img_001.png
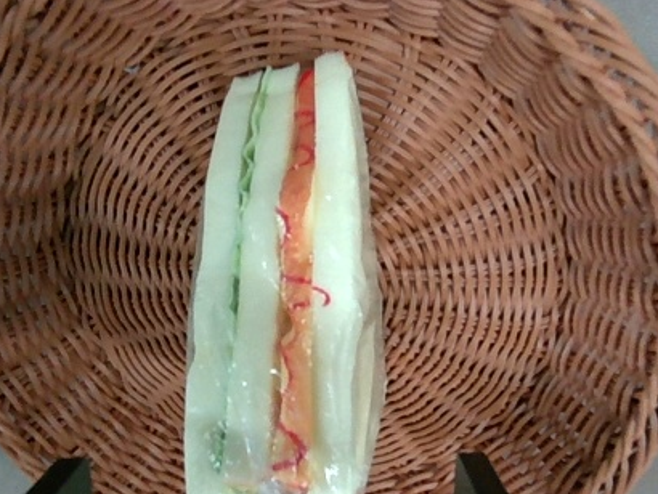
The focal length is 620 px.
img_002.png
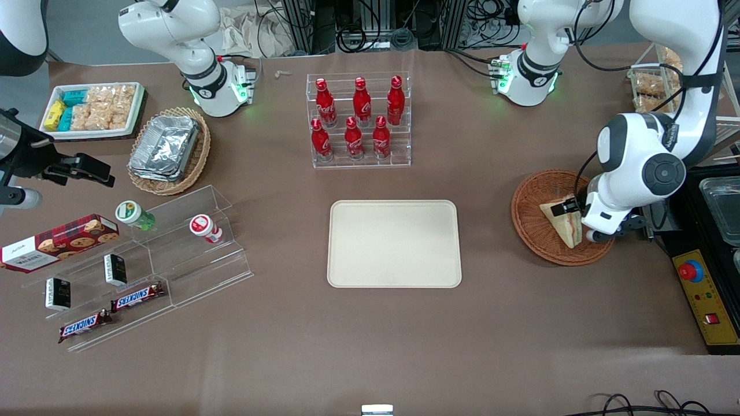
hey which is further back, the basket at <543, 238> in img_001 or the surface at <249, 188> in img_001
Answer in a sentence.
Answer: The farther one is the basket at <543, 238> in img_001.
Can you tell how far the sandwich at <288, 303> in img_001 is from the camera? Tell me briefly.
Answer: Maybe 0.180 metres.
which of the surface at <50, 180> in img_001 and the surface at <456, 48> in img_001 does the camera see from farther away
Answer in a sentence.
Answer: I think the surface at <50, 180> in img_001.
